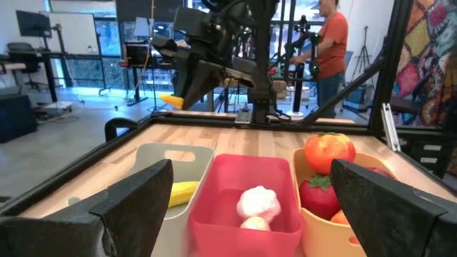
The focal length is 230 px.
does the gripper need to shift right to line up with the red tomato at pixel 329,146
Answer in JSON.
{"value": true}

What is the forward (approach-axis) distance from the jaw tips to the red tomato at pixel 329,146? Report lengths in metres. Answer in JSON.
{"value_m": 0.215}

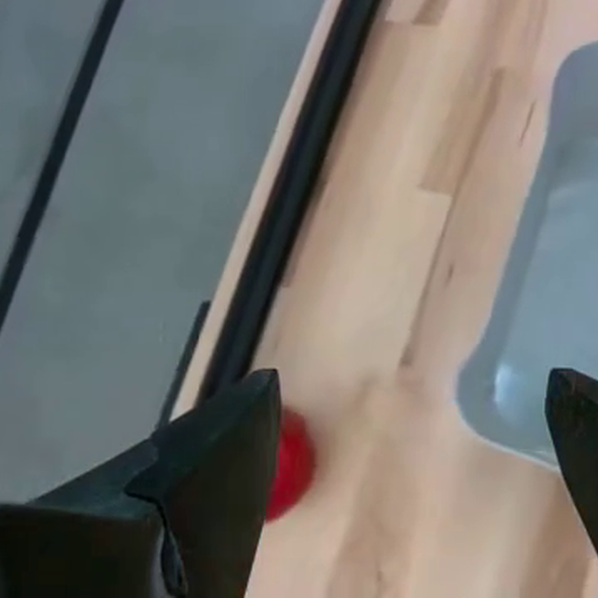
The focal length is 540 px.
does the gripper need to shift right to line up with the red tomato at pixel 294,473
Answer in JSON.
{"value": false}

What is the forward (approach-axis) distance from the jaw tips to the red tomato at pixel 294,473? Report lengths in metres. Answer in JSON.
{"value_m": 0.147}

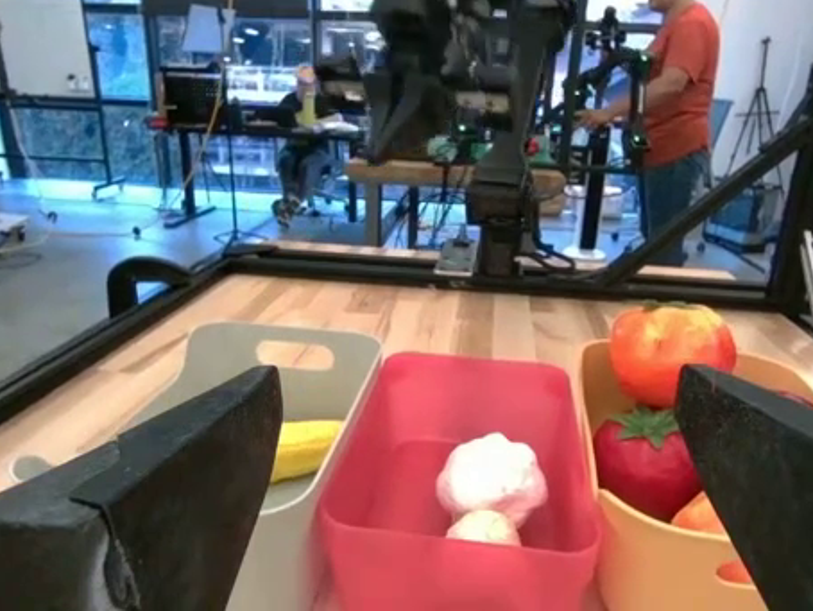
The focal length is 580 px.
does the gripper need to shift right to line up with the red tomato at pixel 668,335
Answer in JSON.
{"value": true}

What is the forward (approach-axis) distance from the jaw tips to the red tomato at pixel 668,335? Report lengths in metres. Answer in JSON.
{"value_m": 0.216}

